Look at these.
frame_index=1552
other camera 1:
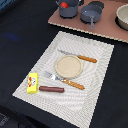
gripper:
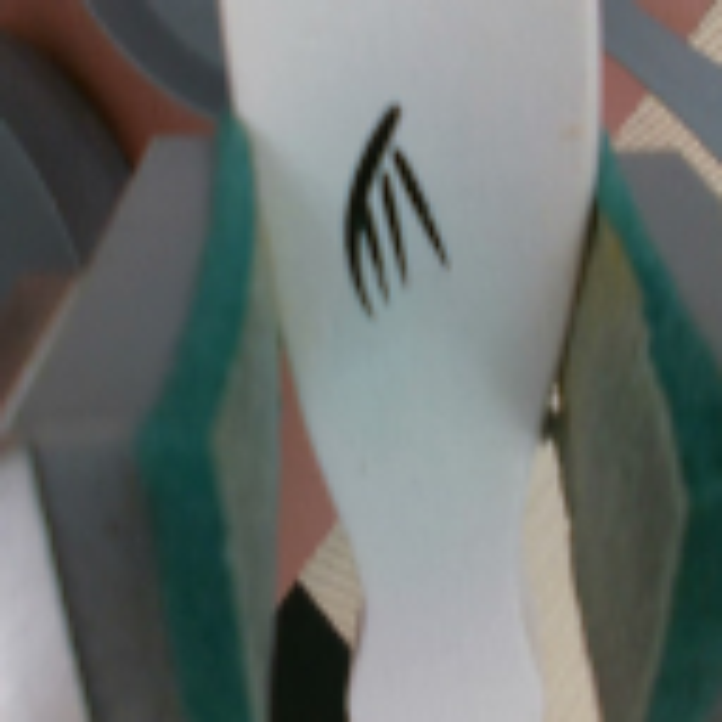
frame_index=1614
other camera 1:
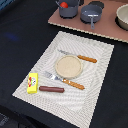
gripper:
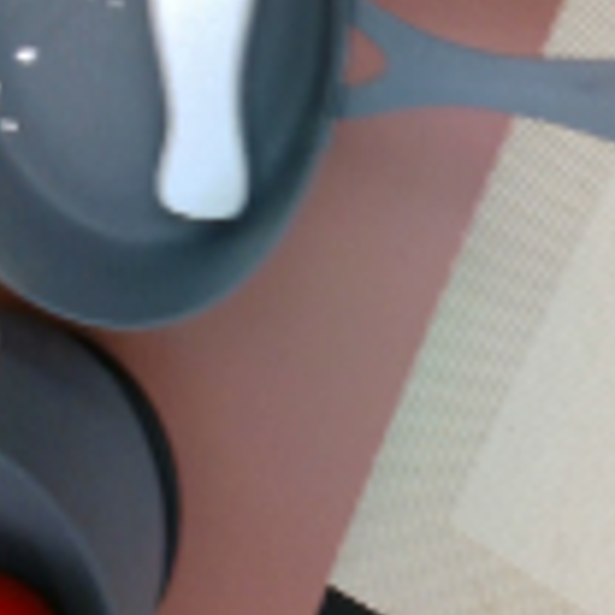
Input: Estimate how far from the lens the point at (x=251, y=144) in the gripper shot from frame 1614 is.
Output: ~25.7 cm.
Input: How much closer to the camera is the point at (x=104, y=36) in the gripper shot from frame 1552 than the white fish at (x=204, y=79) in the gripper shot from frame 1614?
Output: 3.8 cm.
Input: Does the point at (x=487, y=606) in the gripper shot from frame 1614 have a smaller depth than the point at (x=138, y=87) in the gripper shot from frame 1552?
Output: No.
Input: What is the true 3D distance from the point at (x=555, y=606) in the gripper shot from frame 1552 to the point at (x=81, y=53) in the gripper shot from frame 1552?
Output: ~25.0 cm.
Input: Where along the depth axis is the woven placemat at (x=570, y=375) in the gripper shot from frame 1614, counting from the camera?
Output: ~30.2 cm.
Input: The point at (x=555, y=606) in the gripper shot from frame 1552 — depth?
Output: ~30.9 cm.
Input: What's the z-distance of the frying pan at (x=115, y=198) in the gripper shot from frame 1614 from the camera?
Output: ~26.5 cm.
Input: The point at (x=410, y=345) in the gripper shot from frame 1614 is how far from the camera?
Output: ~28.9 cm.
